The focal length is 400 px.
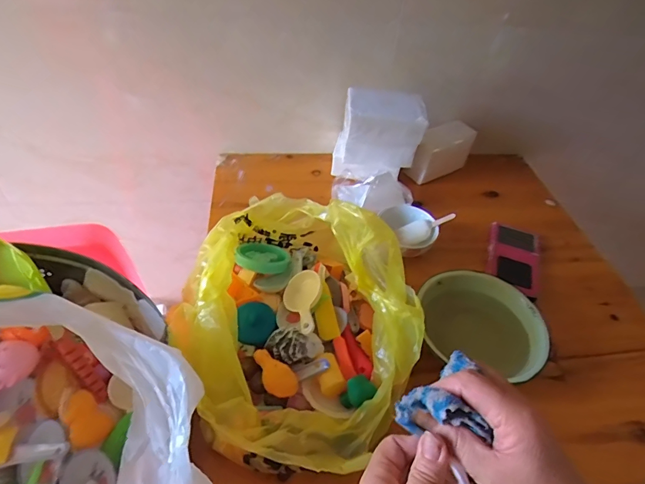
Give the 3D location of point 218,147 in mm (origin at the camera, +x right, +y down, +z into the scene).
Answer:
(-223, -204, 871)

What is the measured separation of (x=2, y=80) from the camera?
71.5cm

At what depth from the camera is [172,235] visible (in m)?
1.031

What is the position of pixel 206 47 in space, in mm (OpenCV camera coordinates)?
(-209, -349, 727)

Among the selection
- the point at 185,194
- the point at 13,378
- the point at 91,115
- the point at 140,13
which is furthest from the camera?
the point at 185,194

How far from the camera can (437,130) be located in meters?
0.838

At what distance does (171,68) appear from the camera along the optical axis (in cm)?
75.3

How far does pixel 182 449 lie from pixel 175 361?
6.8 cm

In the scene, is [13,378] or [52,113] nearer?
[13,378]

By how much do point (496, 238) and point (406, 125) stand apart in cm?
24.9

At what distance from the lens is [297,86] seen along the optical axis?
0.768 metres

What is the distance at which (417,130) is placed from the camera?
2.295 ft

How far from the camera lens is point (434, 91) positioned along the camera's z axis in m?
0.815

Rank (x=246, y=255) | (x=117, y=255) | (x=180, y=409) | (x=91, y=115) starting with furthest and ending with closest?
(x=91, y=115) → (x=117, y=255) → (x=246, y=255) → (x=180, y=409)

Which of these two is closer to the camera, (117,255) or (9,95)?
(117,255)

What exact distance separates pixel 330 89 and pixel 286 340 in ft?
1.841

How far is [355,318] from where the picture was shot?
51.7 cm

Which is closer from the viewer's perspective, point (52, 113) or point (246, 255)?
point (246, 255)

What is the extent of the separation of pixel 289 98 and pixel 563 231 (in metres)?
0.575

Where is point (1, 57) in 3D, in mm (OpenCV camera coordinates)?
(-546, -314, 688)

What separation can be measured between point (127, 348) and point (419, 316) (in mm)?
288

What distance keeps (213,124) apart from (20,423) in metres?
0.622

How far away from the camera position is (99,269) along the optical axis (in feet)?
1.591
